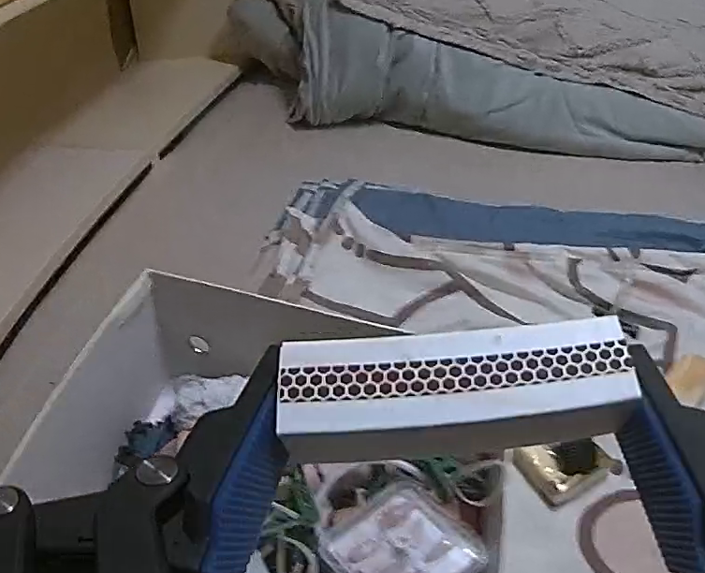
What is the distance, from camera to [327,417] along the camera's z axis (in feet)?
0.330

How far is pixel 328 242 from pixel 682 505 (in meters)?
0.511

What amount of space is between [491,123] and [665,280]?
0.363 metres

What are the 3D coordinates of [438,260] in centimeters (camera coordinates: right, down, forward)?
(8.4, -2.5, 55.9)

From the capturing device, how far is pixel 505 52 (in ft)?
2.485

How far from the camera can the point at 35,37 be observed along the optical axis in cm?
74.1

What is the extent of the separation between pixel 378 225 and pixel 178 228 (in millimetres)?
234

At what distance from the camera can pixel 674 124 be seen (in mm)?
728

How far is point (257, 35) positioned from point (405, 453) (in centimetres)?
88.0

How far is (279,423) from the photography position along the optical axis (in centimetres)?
10.1

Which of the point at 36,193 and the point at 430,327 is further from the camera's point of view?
the point at 36,193

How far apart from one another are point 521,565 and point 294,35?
786 mm

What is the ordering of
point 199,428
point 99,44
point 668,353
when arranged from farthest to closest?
1. point 99,44
2. point 668,353
3. point 199,428

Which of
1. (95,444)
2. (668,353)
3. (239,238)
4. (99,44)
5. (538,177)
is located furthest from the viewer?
(99,44)

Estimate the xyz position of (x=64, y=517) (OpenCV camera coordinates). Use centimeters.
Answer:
(-4.8, 3.8, 8.0)

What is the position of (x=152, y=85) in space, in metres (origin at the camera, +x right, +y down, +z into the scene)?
(-0.355, -0.329, 0.908)

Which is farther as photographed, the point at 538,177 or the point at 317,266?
the point at 538,177

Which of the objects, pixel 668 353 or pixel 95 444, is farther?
pixel 668 353

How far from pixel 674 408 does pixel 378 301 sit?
0.462m

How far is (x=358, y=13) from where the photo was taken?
29.59 inches

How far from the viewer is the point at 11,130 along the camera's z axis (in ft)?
2.441

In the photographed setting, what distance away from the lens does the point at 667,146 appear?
2.446ft

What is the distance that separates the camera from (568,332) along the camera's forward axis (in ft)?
0.345
